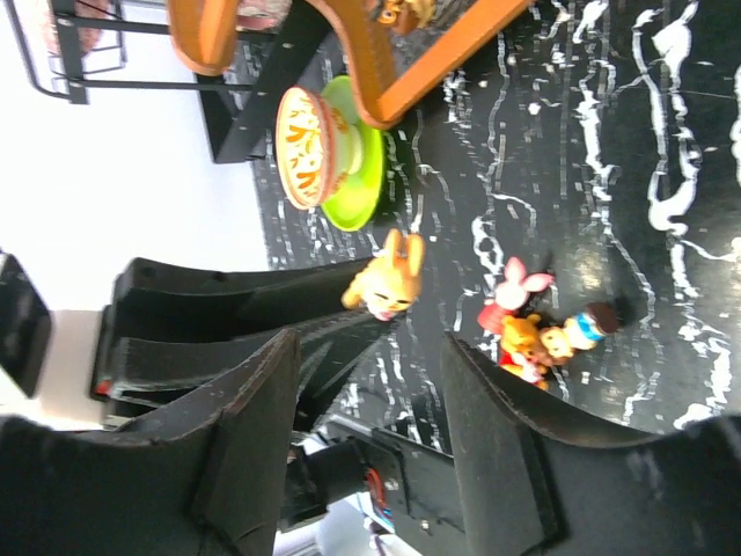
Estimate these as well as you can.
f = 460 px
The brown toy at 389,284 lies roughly 0.037 metres from the fingertips.
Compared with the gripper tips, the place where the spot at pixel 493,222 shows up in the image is higher.
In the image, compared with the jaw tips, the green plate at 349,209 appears higher.
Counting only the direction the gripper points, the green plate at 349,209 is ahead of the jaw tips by 0.289 metres.
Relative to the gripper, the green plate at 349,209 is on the left.
